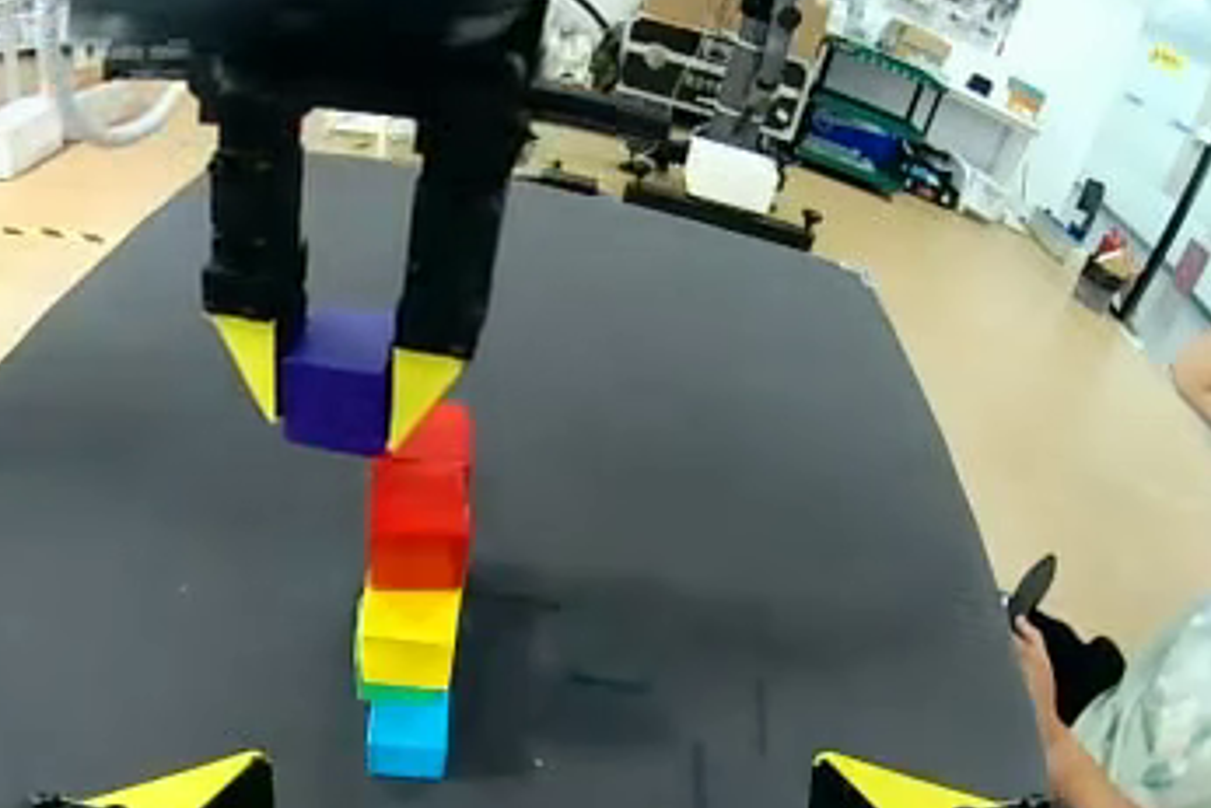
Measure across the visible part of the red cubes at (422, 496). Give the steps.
True size ≈ 2.9 cm
Edge pixels: (372, 496), (467, 496)
Size in the image = 467 - 372 = 95 px
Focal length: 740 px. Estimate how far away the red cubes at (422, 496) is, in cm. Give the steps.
Distance from the camera = focal length · true size / size in the image = 740 · 2.9 / 95 = 22.6 cm
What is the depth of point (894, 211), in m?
3.08
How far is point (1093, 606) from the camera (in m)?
1.52
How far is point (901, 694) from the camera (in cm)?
35.0
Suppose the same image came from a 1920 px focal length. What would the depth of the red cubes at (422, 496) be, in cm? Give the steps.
Distance from the camera = focal length · true size / size in the image = 1920 · 2.9 / 95 = 58.6 cm
